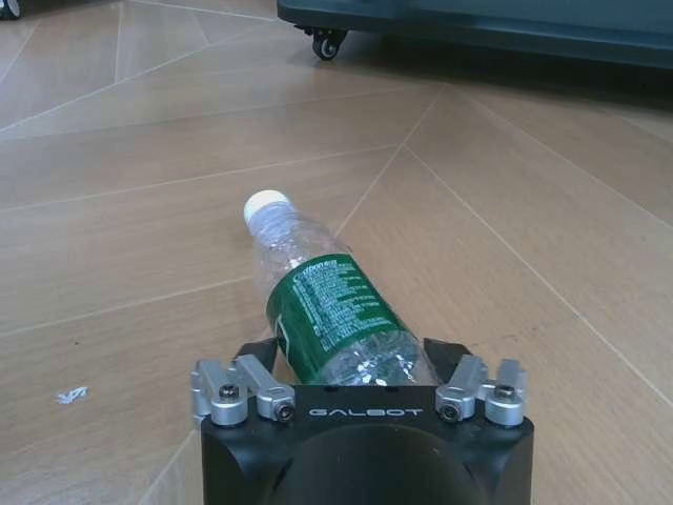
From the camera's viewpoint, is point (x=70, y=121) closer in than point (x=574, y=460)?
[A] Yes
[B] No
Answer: B
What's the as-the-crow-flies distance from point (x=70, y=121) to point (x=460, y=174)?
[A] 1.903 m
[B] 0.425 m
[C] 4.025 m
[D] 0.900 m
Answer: B
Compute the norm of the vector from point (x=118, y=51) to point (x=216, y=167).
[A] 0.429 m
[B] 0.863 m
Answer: A
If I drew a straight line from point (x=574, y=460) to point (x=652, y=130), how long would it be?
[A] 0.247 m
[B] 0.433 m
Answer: B
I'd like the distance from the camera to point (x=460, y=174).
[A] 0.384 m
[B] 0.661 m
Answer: A
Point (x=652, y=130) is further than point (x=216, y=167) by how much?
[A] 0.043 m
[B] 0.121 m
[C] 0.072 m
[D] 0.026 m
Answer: C
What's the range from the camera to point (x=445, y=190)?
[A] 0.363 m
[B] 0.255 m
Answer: A
